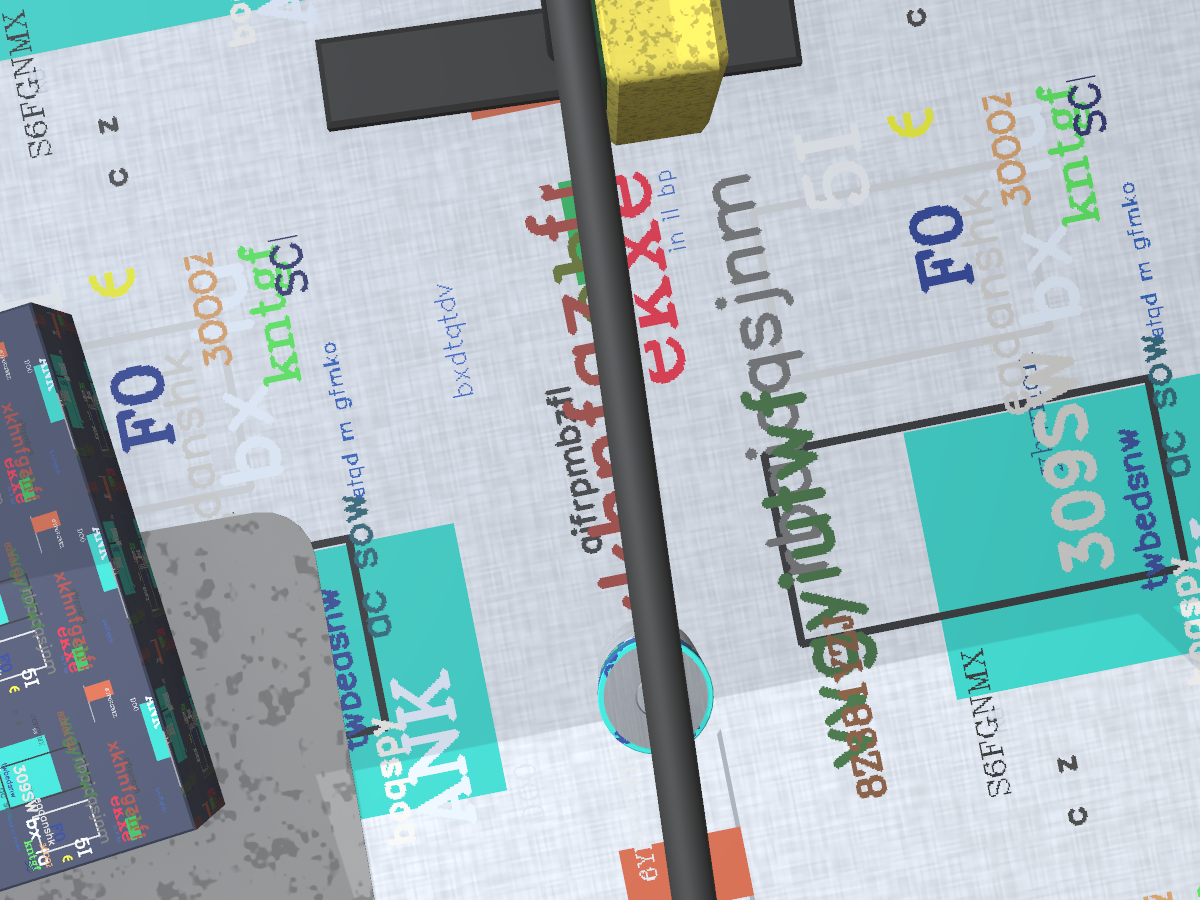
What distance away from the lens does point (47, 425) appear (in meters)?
0.849

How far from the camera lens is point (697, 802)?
477 mm

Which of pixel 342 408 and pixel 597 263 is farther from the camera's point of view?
pixel 342 408

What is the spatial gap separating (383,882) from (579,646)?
0.338 ft

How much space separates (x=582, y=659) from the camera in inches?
36.08

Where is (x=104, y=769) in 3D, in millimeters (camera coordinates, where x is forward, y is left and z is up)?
(848, 154, -99)

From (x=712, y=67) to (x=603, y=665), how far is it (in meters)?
0.112

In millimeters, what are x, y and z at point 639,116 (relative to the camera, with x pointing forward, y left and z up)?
(538, -8, 66)

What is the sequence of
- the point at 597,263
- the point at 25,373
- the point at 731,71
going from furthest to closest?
the point at 731,71 > the point at 25,373 > the point at 597,263

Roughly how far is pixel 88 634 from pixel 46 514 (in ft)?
0.130

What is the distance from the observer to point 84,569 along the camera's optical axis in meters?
0.849

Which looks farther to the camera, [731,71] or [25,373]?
[731,71]

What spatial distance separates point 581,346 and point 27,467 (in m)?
0.190

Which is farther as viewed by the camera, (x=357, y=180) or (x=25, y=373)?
(x=357, y=180)

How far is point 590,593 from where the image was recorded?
3.007ft

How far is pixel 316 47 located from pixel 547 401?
0.462 feet

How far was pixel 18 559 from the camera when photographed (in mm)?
849

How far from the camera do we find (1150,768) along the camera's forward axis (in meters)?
0.916

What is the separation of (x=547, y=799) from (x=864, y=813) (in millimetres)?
107

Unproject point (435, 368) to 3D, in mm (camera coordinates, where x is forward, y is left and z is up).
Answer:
(917, 55, 27)

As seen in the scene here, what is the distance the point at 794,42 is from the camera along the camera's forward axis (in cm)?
90.6

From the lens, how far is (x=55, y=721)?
2.782 ft

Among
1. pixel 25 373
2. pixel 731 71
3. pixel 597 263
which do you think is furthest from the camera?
pixel 731 71
